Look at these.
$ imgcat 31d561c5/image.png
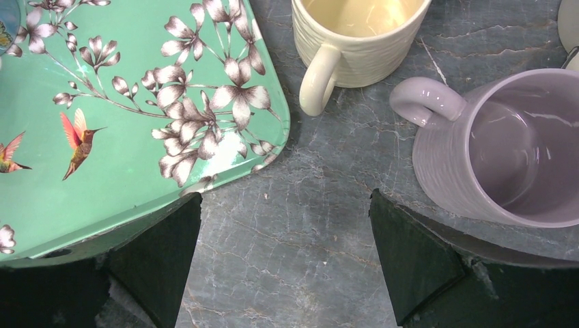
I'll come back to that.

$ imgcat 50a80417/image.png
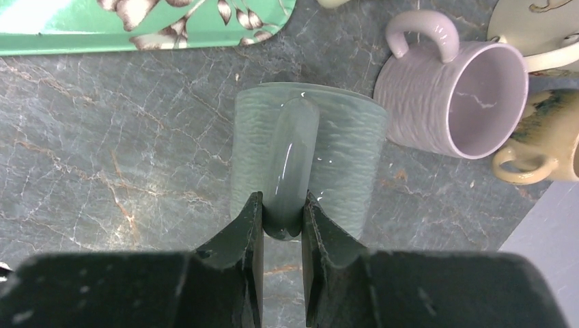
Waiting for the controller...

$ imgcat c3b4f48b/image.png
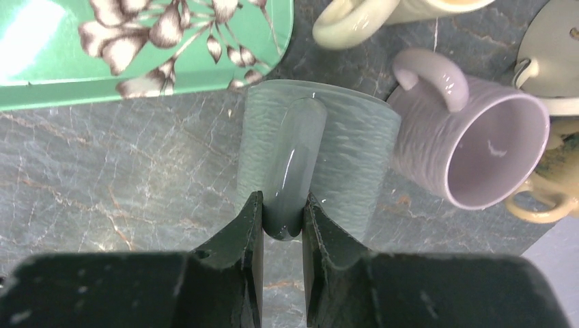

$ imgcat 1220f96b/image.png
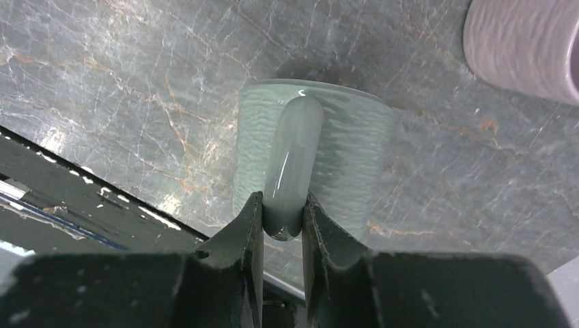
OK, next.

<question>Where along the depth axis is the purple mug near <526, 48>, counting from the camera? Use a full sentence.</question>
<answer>The distance between the lens and the purple mug near <526, 48> is 176 mm.</answer>
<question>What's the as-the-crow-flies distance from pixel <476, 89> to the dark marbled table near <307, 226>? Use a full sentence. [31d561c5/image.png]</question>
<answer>Measured point to point, pixel <476, 89> and the dark marbled table near <307, 226> are 166 mm apart.</answer>
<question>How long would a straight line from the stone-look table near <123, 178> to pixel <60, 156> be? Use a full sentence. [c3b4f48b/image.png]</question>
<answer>Taking depth into account, the stone-look table near <123, 178> and pixel <60, 156> are 44 mm apart.</answer>
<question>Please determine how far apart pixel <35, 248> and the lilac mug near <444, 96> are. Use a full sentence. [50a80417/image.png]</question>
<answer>The distance from pixel <35, 248> to the lilac mug near <444, 96> is 330 mm.</answer>
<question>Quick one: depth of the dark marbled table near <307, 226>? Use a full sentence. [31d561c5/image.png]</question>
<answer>The dark marbled table near <307, 226> has a depth from the camera of 266 mm.</answer>
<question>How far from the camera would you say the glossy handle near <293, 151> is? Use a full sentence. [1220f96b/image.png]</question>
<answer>The range from the camera to the glossy handle near <293, 151> is 117 mm.</answer>
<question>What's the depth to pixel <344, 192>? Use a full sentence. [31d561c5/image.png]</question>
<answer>The estimated depth of pixel <344, 192> from the camera is 263 mm.</answer>
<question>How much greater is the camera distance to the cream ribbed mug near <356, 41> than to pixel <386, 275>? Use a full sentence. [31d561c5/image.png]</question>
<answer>The front-to-back separation from pixel <386, 275> back to the cream ribbed mug near <356, 41> is 56 mm.</answer>
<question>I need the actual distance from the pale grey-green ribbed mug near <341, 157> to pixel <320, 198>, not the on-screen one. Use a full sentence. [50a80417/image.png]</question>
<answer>The vector from the pale grey-green ribbed mug near <341, 157> to pixel <320, 198> has a length of 24 mm.</answer>
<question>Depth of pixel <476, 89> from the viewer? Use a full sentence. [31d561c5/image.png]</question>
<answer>The scene depth at pixel <476, 89> is 188 mm.</answer>
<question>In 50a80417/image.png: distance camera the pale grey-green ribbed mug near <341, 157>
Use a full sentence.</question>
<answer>Along the camera's viewing axis, the pale grey-green ribbed mug near <341, 157> is 151 mm out.</answer>
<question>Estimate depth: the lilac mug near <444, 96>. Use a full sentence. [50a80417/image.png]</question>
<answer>The distance between the camera and the lilac mug near <444, 96> comes out to 217 mm.</answer>
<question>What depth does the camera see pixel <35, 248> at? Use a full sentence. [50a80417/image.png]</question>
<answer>Pixel <35, 248> is at a depth of 224 mm.</answer>
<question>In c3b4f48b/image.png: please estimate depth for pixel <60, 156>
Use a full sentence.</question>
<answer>Pixel <60, 156> has a depth from the camera of 214 mm.</answer>
